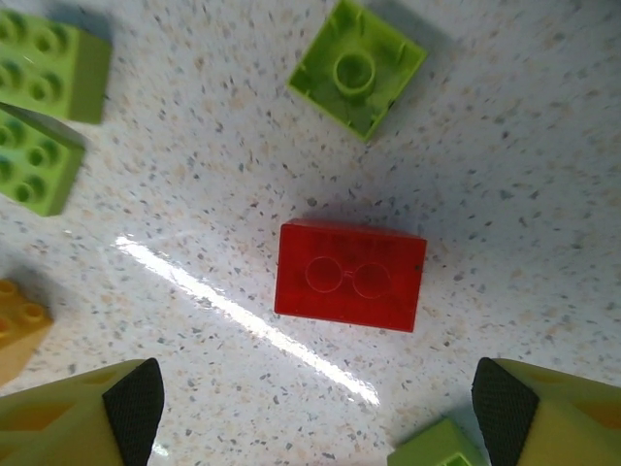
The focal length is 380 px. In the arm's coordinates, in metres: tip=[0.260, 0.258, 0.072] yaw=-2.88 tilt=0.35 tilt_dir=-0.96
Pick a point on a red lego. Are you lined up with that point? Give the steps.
Red lego: pixel (350, 274)
Spot straight below the gripper: (330, 324)
Gap right in the picture ≈ 0.007 m
Gap up in the picture ≈ 0.017 m
Picture right, in the arm's axes = (cos(yaw), sin(yaw)) = (cos(-2.88), sin(-2.88)) = (-0.966, -0.259)
Picture up, in the arm's axes = (-sin(yaw), cos(yaw)) = (0.259, -0.966)
Move = gap right × picture right + gap up × picture up = 0.007 × (-0.966, -0.259) + 0.017 × (0.259, -0.966) = (-0.002, -0.018) m
Target = tip + move = (0.260, 0.258) + (-0.002, -0.018) = (0.258, 0.240) m
Length of the move = √((-0.002)² + (-0.018)²) = 0.018 m
Lined up (within 0.02 m)? 0.018 < 0.02, so yes
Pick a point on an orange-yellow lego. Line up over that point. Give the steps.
Orange-yellow lego: pixel (24, 319)
Spot straight below the gripper: (330, 324)
Gap right in the picture ≈ -0.132 m
Gap up in the picture ≈ -0.008 m
Picture right, in the arm's axes = (cos(yaw), sin(yaw)) = (cos(-2.88), sin(-2.88)) = (-0.966, -0.259)
Picture up, in the arm's axes = (-sin(yaw), cos(yaw)) = (0.259, -0.966)
Move = gap right × picture right + gap up × picture up = -0.132 × (-0.966, -0.259) + (-0.008) × (0.259, -0.966) = (0.125, 0.042) m
Target = tip + move = (0.260, 0.258) + (0.125, 0.042) = (0.385, 0.300) m
Length of the move = √(0.125² + 0.042²) = 0.132 m
Already lined up (within 0.02 m)? 0.132 ≥ 0.02, so no
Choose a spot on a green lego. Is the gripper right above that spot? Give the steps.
Green lego: pixel (359, 63)
Spot straight below the gripper: (330, 324)
Gap right in the picture ≈ 0.009 m
Gap up in the picture ≈ 0.085 m
Picture right, in the arm's axes = (cos(yaw), sin(yaw)) = (cos(-2.88), sin(-2.88)) = (-0.966, -0.259)
Picture up, in the arm's axes = (-sin(yaw), cos(yaw)) = (0.259, -0.966)
Move = gap right × picture right + gap up × picture up = 0.009 × (-0.966, -0.259) + 0.085 × (0.259, -0.966) = (0.013, -0.084) m
Target = tip + move = (0.260, 0.258) + (0.013, -0.084) = (0.273, 0.174) m
Length of the move = √(0.013² + (-0.084)²) = 0.085 m
Lined up (within 0.02 m)? 0.085 ≥ 0.02, so no
